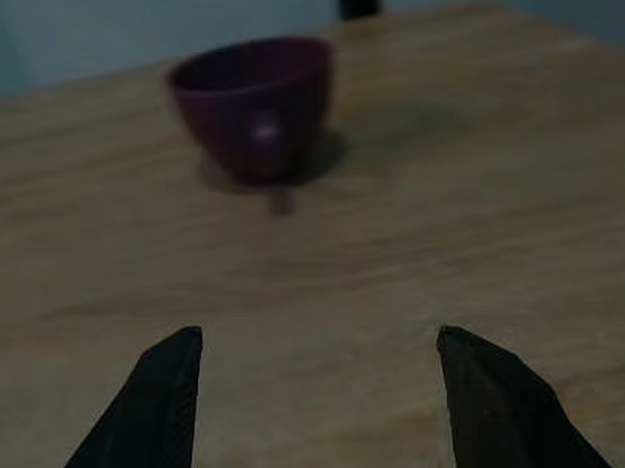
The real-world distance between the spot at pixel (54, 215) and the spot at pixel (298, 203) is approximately fifteen centimetres.
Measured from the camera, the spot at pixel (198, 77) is thirty-eight centimetres away.
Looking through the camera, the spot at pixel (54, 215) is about thirty-seven centimetres away.
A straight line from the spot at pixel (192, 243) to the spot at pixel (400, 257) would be eleven centimetres long.
